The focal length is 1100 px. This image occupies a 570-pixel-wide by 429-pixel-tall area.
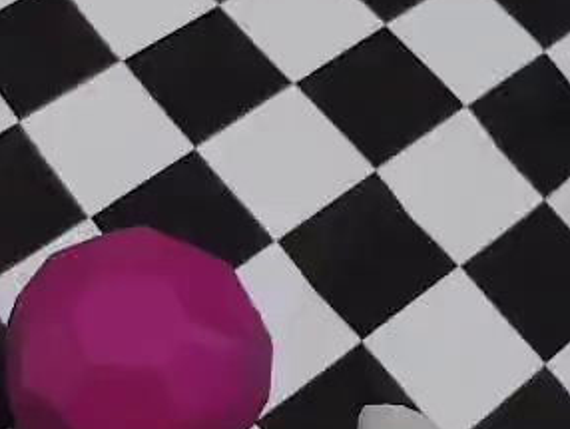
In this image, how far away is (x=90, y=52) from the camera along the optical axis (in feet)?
0.584

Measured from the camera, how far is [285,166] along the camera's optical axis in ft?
0.564

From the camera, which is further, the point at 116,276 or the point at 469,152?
the point at 469,152

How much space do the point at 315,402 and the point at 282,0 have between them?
0.071 m

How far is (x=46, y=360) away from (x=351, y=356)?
0.165ft

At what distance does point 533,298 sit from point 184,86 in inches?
2.56

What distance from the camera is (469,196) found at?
0.173 meters

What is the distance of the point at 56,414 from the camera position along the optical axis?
0.126m

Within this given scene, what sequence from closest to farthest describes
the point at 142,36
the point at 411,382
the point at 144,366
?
the point at 144,366
the point at 411,382
the point at 142,36

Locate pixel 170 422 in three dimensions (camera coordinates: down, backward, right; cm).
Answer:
(2.4, -12.5, -1.3)

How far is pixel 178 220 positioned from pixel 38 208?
0.071 feet

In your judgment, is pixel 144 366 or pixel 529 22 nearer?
pixel 144 366

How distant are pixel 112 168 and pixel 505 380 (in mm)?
68

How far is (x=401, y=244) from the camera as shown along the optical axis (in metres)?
0.168

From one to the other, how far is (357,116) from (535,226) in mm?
34

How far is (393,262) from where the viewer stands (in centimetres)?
16.6

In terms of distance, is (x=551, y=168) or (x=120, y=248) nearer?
(x=120, y=248)

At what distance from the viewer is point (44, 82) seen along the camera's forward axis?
0.174m

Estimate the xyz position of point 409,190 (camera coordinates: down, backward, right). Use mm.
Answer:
(-4, -172, 20)

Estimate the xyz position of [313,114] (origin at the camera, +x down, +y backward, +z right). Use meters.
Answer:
(-0.016, -0.176, 0.005)

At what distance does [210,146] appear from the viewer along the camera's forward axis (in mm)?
172

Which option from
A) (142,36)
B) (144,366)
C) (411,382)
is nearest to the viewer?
(144,366)

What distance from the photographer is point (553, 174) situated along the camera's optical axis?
176 millimetres
